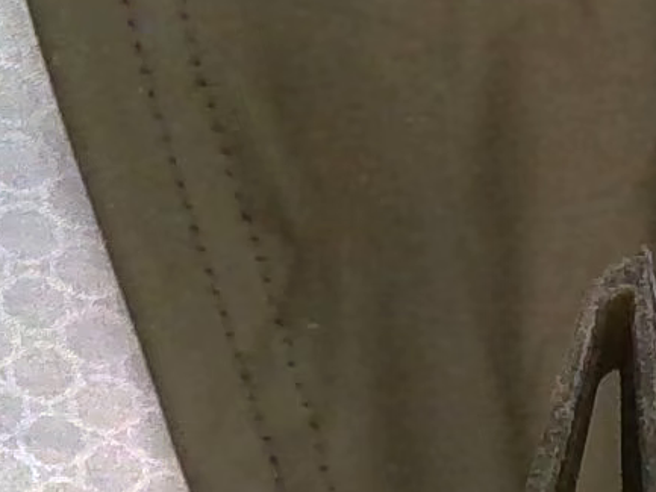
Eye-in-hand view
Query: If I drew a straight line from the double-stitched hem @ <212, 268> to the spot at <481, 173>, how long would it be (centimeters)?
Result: 4.1
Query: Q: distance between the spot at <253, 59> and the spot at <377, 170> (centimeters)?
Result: 2.2
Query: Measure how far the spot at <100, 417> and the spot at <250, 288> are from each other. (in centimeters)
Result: 2.7
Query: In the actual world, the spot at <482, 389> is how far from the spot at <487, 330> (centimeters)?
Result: 0.9
